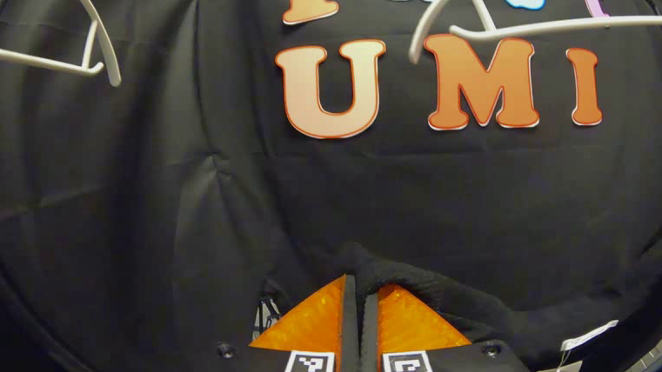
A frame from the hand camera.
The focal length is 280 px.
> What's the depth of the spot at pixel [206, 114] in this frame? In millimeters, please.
approx. 750 mm
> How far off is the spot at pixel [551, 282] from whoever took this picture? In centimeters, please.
approx. 74.7 cm
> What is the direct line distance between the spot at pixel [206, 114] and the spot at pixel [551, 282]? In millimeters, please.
approx. 1364 mm
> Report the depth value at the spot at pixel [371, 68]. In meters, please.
approx. 0.641 m
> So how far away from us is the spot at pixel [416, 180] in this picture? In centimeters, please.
approx. 70.9 cm
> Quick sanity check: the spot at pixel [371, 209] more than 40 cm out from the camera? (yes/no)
yes
